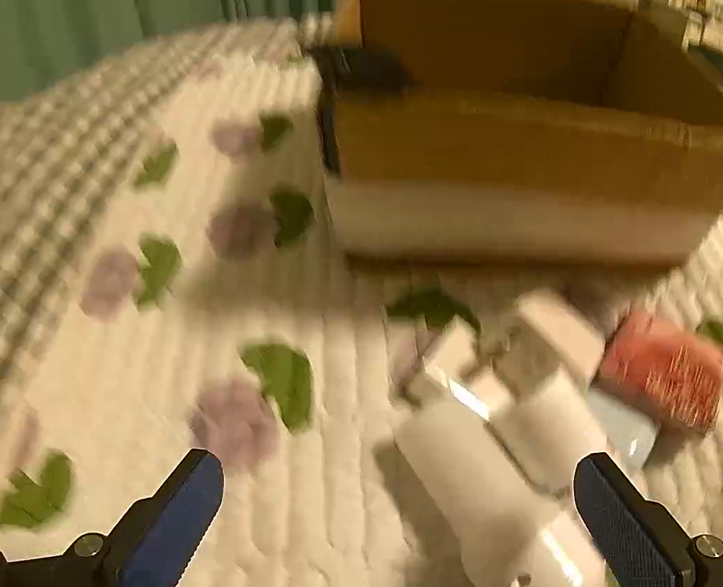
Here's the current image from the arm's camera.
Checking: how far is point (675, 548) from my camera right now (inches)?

The camera is 2.2 inches from point (675, 548).

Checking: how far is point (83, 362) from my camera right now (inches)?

The camera is 7.1 inches from point (83, 362).

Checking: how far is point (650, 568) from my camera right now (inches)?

The camera is 2.2 inches from point (650, 568).

